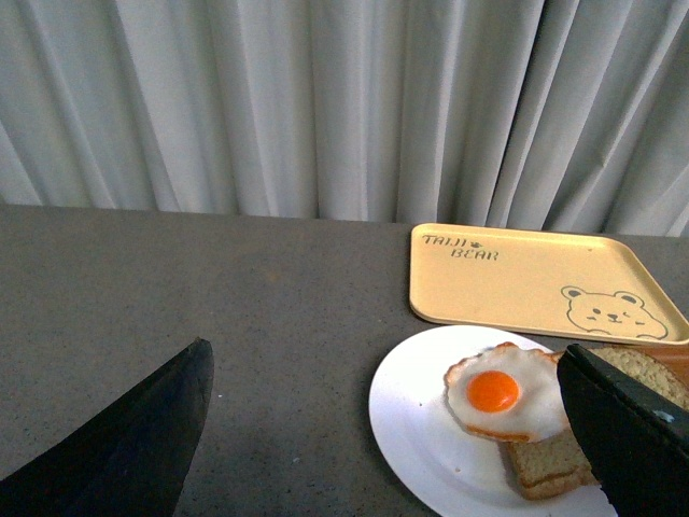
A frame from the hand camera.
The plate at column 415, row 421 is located 29 centimetres from the end effector's fingertips.
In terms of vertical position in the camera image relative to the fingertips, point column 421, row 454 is further down.
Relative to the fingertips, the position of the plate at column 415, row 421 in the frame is lower.
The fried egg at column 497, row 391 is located 30 centimetres from the end effector's fingertips.
